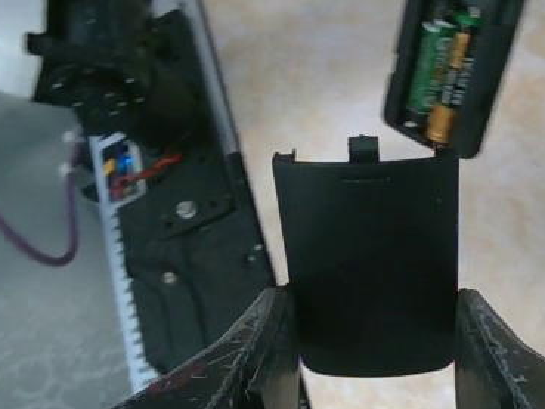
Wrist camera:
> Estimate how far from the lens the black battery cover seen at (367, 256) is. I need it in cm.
13.4 centimetres, roughly.
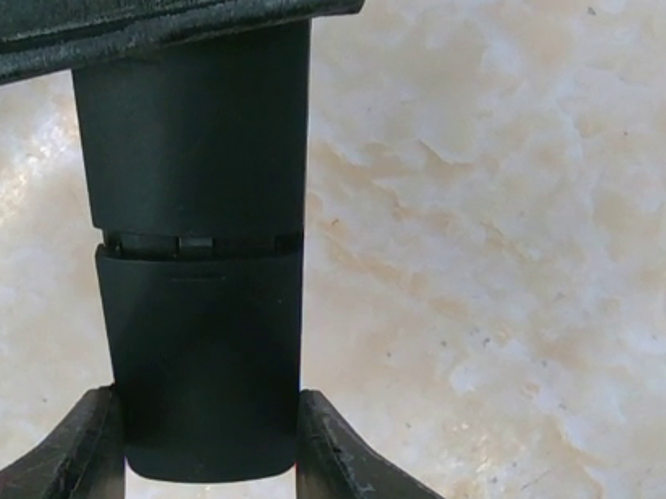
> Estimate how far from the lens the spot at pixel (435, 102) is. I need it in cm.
34.1 centimetres, roughly.
